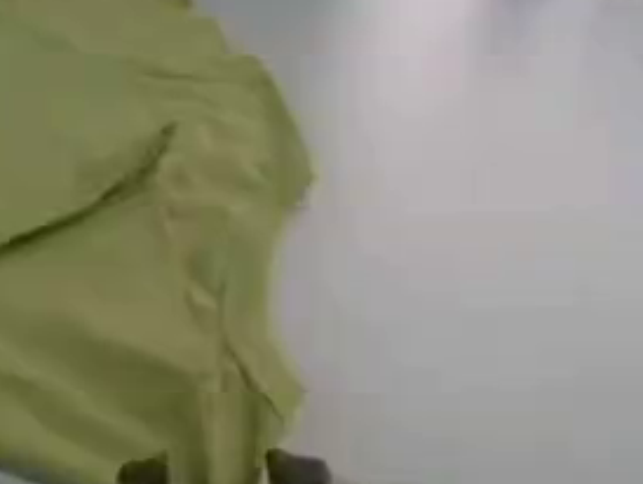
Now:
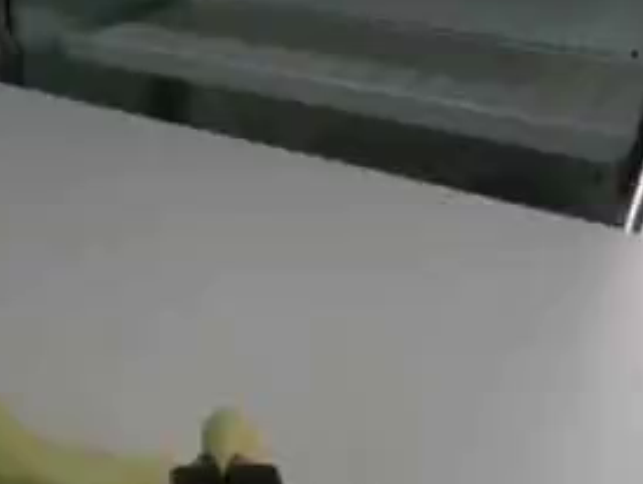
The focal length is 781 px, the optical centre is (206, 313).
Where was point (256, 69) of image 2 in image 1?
out of view
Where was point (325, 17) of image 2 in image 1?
out of view
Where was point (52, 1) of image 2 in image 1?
out of view
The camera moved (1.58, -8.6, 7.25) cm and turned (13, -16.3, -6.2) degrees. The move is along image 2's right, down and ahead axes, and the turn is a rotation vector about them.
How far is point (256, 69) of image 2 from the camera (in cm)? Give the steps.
Same point in image 1: out of view, so can't triangulate
Depth by eye ~ 116.4 cm
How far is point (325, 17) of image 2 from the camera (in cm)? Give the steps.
Same point in image 1: out of view, so can't triangulate
Depth by eye ~ 141.7 cm
